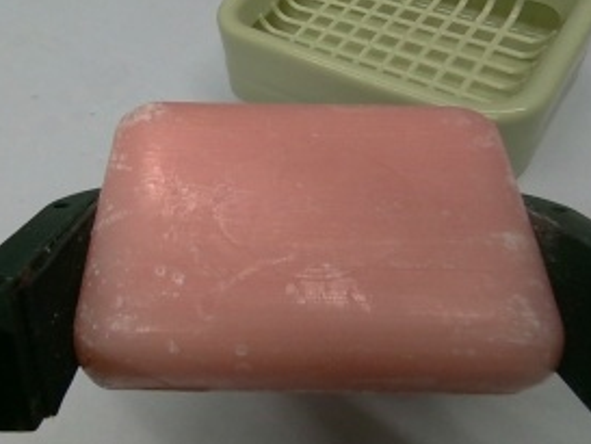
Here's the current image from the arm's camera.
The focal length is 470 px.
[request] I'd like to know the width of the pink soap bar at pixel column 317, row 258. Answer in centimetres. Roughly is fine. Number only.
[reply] 5
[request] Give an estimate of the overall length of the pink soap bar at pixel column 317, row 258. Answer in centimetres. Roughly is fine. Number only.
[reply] 7
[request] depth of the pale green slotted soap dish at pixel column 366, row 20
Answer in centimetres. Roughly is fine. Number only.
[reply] 19
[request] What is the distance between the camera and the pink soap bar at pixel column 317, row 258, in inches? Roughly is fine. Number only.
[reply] 3
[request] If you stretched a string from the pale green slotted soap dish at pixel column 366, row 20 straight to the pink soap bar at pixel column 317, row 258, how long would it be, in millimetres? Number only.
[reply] 153
